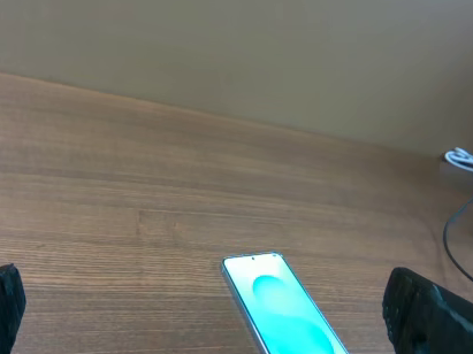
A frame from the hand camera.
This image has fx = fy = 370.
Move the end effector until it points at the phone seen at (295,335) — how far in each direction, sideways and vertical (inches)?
Roughly 2.7 inches right and 7.5 inches down.

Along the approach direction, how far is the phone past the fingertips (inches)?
About 5.3 inches, forward only.

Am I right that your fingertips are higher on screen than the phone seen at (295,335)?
Yes.

